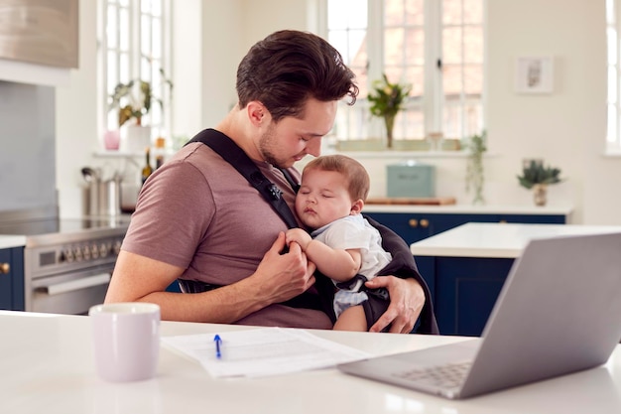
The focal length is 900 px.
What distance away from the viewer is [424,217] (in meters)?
5.83

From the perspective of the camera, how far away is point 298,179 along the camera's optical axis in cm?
252

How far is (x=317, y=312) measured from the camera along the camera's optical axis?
6.98 ft

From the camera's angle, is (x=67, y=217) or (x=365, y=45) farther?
(x=365, y=45)

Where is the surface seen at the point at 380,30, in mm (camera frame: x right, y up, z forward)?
(528, 1332, 6781)

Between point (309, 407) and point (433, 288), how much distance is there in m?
2.18

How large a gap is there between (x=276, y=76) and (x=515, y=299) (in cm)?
111

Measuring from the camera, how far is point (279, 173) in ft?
7.80

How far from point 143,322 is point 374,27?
581 cm

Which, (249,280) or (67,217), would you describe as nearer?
(249,280)

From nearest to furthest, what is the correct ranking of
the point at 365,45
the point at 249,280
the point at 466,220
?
the point at 249,280, the point at 466,220, the point at 365,45

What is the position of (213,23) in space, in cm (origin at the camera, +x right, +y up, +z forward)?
(-69, 130, 637)

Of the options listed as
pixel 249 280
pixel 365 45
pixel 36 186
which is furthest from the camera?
pixel 365 45

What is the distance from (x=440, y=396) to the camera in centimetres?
114

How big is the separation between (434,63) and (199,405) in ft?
19.1

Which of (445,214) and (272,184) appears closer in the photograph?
(272,184)

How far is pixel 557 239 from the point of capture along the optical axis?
3.59 ft

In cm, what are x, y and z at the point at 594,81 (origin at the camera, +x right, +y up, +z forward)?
(191, 84, 605)

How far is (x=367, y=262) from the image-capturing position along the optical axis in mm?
2260

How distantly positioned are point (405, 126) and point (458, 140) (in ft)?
1.49

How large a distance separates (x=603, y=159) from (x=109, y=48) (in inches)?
131

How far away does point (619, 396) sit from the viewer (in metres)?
1.17

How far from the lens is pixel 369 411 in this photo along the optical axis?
108cm
